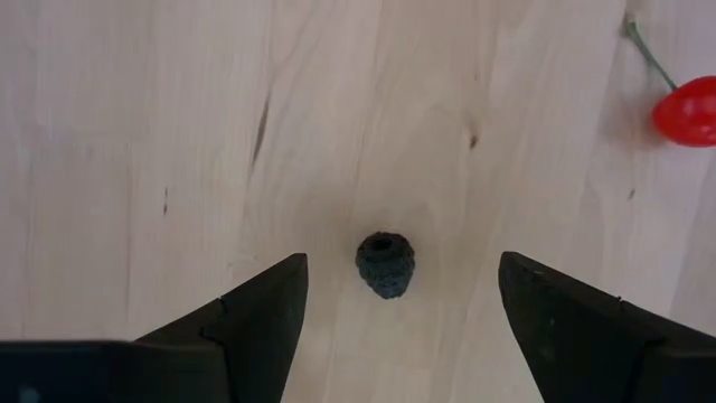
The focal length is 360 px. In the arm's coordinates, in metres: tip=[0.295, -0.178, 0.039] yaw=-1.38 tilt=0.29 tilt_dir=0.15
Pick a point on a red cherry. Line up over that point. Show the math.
Red cherry: at (685, 112)
Where the gripper would land: (386, 249)
Gap right in the image ~ 0.108 m
Gap up in the image ~ 0.051 m
Image right, in the arm's axes = (cos(yaw), sin(yaw)) = (cos(-1.38), sin(-1.38)) = (0.190, -0.982)
Image up, in the arm's axes = (-sin(yaw), cos(yaw)) = (0.982, 0.190)
Move = gap right * image right + gap up * image up = 0.108 * (0.190, -0.982) + 0.051 * (0.982, 0.190) = (0.071, -0.096) m
Target = tip + move = (0.295, -0.178) + (0.071, -0.096) = (0.366, -0.274) m
Length of the move = sqrt(0.071**2 + (-0.096)**2) = 0.119 m
Already lined up (within 0.02 m)? 0.119 >= 0.02, so no
